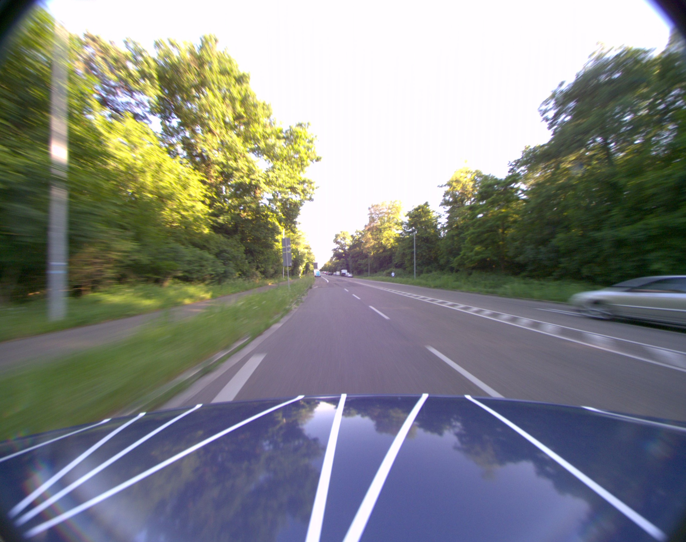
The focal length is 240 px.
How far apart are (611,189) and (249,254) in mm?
32046

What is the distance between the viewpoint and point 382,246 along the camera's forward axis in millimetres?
73757

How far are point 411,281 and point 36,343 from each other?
3137 cm

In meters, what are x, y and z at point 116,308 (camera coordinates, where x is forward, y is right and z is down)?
(7.93, -7.51, 1.16)

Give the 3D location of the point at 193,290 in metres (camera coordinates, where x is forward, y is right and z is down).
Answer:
(13.01, -8.12, 0.93)

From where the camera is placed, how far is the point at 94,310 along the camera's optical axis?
6.83 meters

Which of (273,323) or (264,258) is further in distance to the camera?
(264,258)

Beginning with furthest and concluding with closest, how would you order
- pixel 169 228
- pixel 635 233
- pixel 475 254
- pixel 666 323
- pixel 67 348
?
pixel 475 254, pixel 169 228, pixel 635 233, pixel 666 323, pixel 67 348

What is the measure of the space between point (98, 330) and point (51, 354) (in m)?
1.96

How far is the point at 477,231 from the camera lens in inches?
999

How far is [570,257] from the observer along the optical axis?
1782cm

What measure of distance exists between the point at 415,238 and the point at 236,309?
39384 millimetres

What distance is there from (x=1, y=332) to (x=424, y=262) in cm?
5426

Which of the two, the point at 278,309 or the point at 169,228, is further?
the point at 169,228

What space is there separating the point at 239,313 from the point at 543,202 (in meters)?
23.2

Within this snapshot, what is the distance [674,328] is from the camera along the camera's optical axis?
19.3 ft

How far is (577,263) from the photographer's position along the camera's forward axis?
55.1 feet

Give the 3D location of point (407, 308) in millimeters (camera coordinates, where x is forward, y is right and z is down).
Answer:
(10379, 2726, 1493)

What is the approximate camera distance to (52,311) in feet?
19.5

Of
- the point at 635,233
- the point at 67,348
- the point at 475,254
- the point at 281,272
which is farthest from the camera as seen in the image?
the point at 281,272

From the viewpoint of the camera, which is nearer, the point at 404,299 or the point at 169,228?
the point at 404,299

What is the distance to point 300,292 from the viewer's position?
15745 mm

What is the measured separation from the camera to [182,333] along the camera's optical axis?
5.25 m
